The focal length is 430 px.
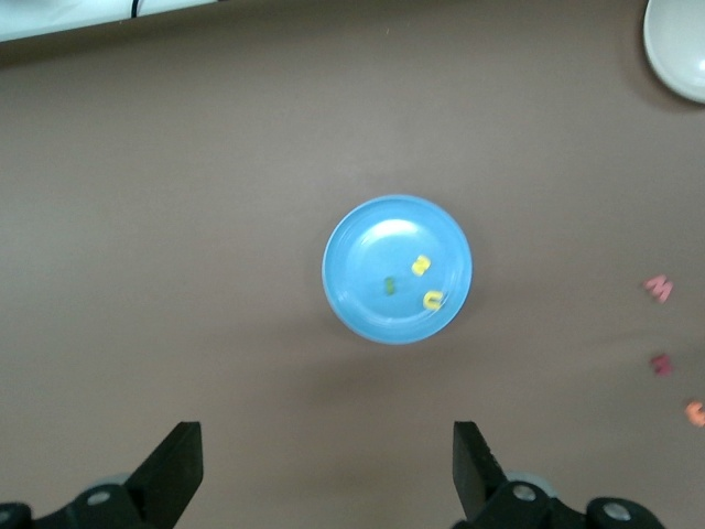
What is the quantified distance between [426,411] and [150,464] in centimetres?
53.9

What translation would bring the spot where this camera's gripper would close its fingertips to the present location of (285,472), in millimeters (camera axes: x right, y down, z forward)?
(-94, 238, 465)

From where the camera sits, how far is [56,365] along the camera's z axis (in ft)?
2.050

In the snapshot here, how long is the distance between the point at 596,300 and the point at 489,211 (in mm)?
195

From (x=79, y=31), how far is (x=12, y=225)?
287 millimetres

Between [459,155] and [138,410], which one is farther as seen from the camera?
[138,410]

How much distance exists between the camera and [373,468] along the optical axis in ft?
2.047

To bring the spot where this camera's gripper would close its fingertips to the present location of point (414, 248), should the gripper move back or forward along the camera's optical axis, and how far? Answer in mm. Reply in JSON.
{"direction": "forward", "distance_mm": 421}

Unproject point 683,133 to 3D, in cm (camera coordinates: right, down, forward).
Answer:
(43.7, -18.0, 56.4)

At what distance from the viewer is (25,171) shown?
59.8 centimetres

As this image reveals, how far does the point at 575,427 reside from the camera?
0.608 metres

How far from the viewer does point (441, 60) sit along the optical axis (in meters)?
0.565

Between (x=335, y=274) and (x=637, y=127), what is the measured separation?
0.450m

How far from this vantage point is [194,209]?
59.6 cm

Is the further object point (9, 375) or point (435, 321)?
point (9, 375)

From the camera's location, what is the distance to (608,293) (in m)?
0.588

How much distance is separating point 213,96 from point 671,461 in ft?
2.711

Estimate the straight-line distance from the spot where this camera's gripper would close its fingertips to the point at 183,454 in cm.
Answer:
5.4

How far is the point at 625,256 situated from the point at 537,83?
0.866ft

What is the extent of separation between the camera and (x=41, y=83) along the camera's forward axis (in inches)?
23.05

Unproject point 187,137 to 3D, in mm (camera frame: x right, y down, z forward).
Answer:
(-232, -182, 586)

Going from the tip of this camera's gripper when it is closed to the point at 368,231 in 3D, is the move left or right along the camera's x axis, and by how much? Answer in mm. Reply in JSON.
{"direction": "right", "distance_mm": 27}

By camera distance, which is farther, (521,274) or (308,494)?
(308,494)

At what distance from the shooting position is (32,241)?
0.608 m

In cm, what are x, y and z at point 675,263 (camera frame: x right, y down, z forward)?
(43.9, -0.7, 58.1)
